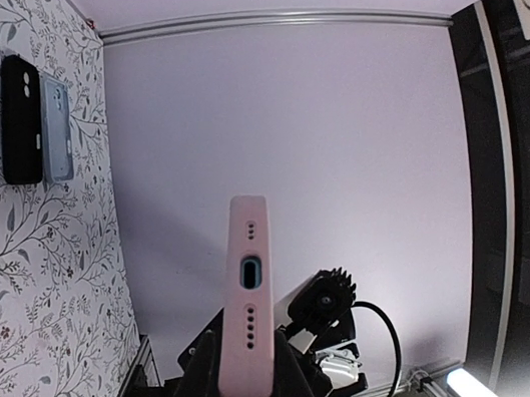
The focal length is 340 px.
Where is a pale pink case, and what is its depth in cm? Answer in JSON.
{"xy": [245, 378], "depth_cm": 6.6}
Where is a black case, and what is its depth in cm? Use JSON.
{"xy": [20, 104], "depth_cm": 34.6}
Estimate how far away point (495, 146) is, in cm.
206.8
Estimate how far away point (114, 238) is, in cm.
66.6
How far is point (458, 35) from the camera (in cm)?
216.5
